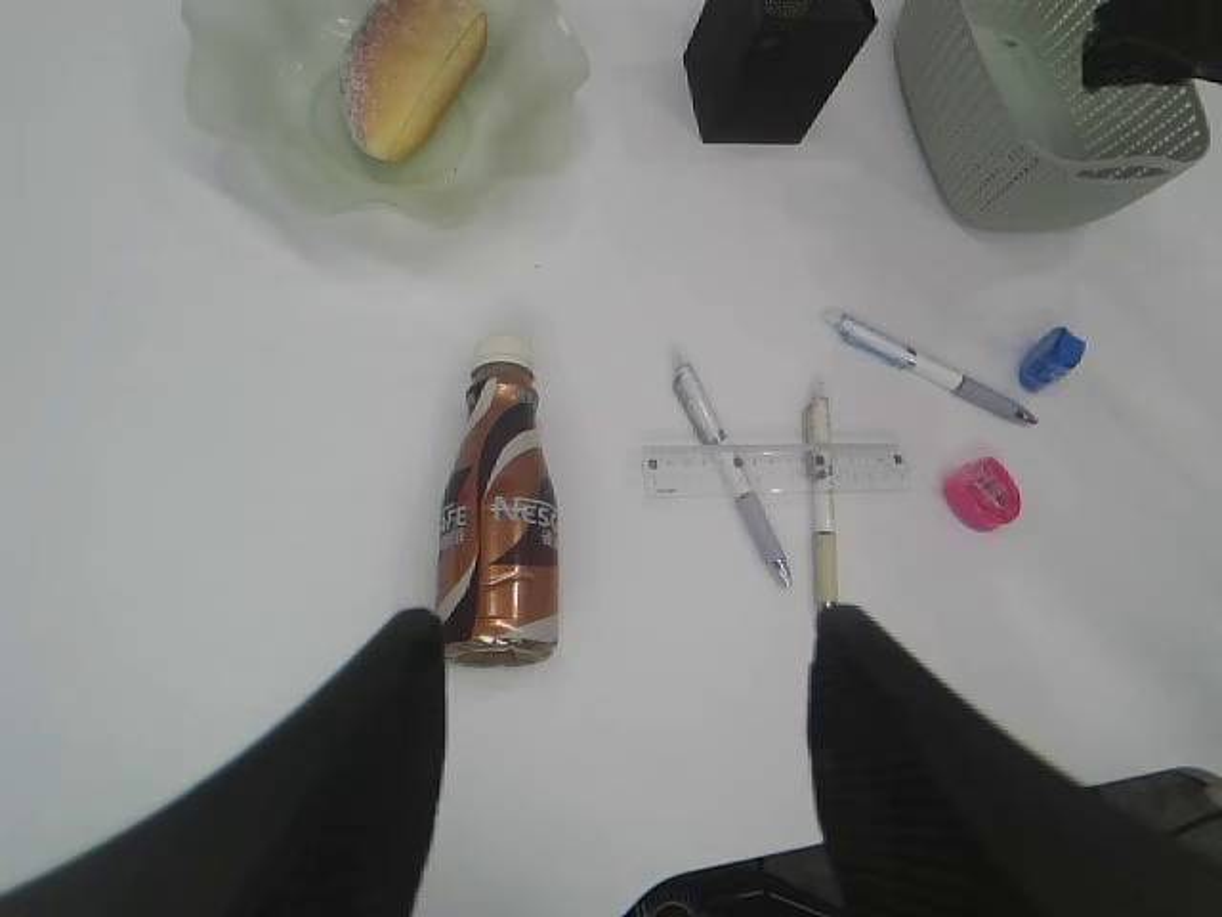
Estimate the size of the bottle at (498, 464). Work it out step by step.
Real span ≈ 16.4 cm
Edges: (498, 337), (498, 663)
Apparent span = 663 - 337 = 326 px
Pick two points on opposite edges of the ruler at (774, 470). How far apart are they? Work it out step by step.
Real span ≈ 2.8 cm
Edges: (774, 445), (775, 493)
Apparent span = sqrt((775 - 774)^2 + (493 - 445)^2) = 48 px
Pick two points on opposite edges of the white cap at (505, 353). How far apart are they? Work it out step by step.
Real span ≈ 2.9 cm
Edges: (474, 353), (531, 353)
Apparent span = 531 - 474 = 57 px
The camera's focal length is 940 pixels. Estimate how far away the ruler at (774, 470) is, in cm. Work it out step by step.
Distance from the camera = focal length * real span / apparent span = 940 * 2.8 / 48 = 54.8 cm
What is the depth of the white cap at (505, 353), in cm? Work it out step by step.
Distance from the camera = focal length * real span / apparent span = 940 * 2.9 / 57 = 47.8 cm
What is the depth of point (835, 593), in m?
0.511
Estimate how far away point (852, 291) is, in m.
0.598
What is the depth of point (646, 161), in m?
0.598
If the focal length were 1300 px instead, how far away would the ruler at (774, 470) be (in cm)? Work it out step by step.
Distance from the camera = focal length * real span / apparent span = 1300 * 2.8 / 48 = 75.8 cm
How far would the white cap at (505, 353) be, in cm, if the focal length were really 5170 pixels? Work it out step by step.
Distance from the camera = focal length * real span / apparent span = 5170 * 2.9 / 57 = 263.0 cm
